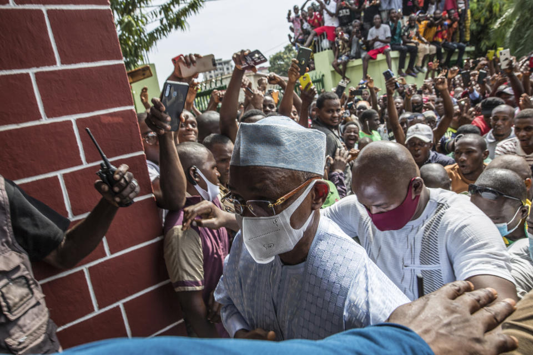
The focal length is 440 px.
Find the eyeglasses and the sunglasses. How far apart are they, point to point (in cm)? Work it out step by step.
Eyeglasses: pixel (260, 204), depth ≈ 79.7 cm
Sunglasses: pixel (489, 193), depth ≈ 134.1 cm
Gap across the image ≈ 69.2 cm
Depth gap = 134.1 - 79.7 = 54.4 cm
Distance = √(gap across the image² + depth gap²) = √(69.2² + 54.4²) = 88.0 cm
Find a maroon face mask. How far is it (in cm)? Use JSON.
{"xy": [396, 213], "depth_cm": 105.8}
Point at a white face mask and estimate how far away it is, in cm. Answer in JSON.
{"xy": [273, 231], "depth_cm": 81.4}
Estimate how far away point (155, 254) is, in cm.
105.8
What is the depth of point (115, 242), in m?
0.988
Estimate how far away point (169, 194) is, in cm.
106.7
